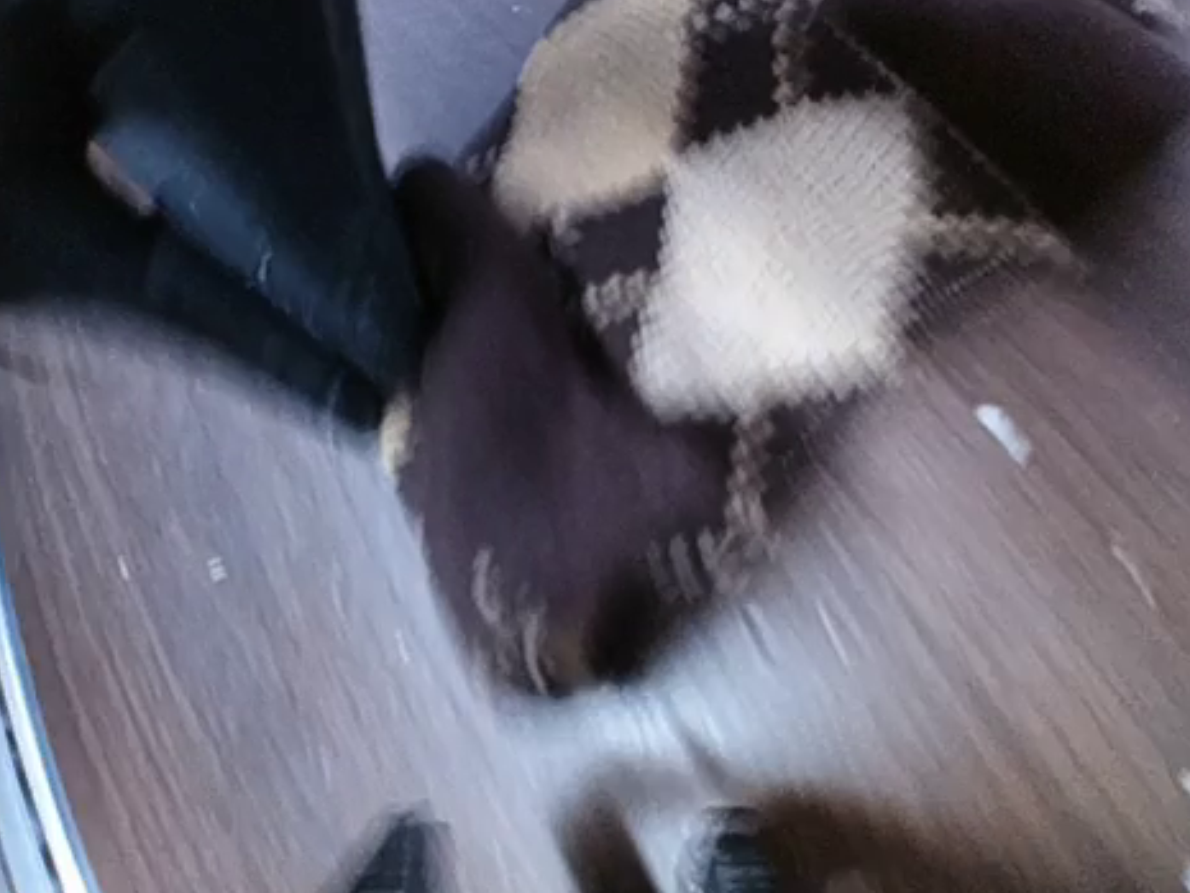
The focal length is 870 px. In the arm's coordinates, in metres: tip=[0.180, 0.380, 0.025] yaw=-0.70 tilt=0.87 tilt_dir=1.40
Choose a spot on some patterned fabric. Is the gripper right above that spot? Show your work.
Patterned fabric: pixel (848, 93)
Going straight down, the gripper lands at: (621, 826)
Error right in the picture ≈ 0.041 m
Error up in the picture ≈ 0.092 m
Picture right, in the arm's axes = (cos(yaw), sin(yaw)) = (cos(-0.70), sin(-0.70)) = (0.765, -0.644)
Picture up, in the arm's axes = (-sin(yaw), cos(yaw)) = (0.644, 0.765)
Move = error right * picture right + error up * picture up = 0.041 * (0.765, -0.644) + 0.092 * (0.644, 0.765) = (0.091, 0.044) m
New position = tip + move = (0.180, 0.380) + (0.091, 0.044) = (0.271, 0.424) m
Length of the move = sqrt(0.091^2 + 0.044^2) = 0.101 m
Lined up (within 0.02 m)? 0.101 >= 0.02, so no
